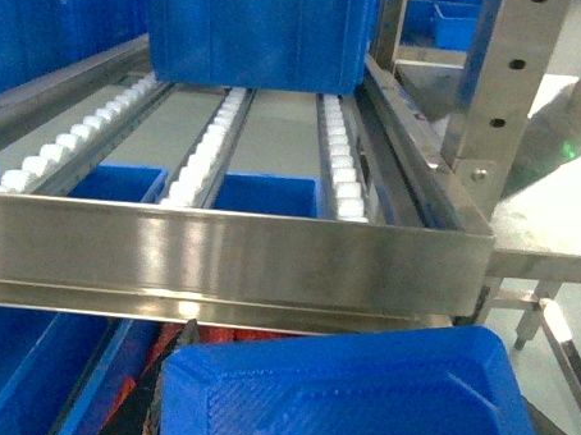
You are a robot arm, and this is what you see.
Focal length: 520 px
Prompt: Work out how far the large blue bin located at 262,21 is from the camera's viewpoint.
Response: 74.2 cm

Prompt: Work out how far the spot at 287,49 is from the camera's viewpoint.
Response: 75.8 cm

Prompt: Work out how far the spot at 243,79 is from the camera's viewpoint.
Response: 78.6 cm

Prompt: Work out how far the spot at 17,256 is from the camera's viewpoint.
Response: 36.2 cm

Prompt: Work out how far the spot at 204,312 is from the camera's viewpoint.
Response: 38.1 cm

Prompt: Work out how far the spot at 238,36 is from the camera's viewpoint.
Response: 75.4 cm

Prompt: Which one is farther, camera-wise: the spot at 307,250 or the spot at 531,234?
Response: The spot at 531,234

